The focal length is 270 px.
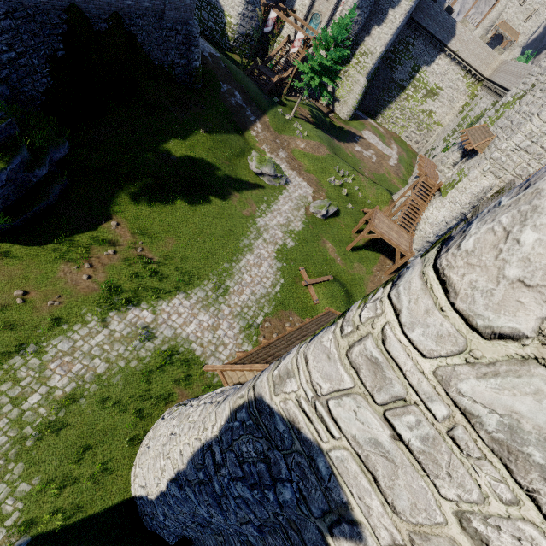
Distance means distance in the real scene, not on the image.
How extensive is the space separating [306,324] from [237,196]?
44.5 feet

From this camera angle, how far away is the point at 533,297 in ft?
4.68

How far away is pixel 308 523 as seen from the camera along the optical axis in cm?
357

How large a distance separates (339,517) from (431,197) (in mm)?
27503

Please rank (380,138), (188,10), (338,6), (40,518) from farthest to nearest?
(380,138), (338,6), (188,10), (40,518)

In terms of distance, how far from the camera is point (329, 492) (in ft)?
10.1

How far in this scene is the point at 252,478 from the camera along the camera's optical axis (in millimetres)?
4097

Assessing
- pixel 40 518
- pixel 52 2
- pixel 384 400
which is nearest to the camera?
pixel 384 400

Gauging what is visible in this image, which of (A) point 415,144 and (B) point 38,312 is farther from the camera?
(A) point 415,144

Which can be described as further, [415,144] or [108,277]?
[415,144]

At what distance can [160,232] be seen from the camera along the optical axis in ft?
52.3

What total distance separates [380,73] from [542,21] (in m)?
45.9

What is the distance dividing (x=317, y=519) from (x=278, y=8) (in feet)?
148

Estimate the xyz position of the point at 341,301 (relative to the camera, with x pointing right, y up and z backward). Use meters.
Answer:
(4.79, -1.97, -19.16)

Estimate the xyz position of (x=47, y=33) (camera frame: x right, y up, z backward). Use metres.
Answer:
(-11.08, 11.76, -13.42)

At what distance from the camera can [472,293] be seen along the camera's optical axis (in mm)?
1629

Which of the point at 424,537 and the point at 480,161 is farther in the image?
the point at 480,161

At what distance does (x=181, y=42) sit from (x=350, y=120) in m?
31.6

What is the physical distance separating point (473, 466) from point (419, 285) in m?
1.26

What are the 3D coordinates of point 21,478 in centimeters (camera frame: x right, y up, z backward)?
(-772, -633, -839)

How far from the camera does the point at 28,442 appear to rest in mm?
8886

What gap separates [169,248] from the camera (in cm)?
1563

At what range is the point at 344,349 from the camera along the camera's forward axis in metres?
2.49
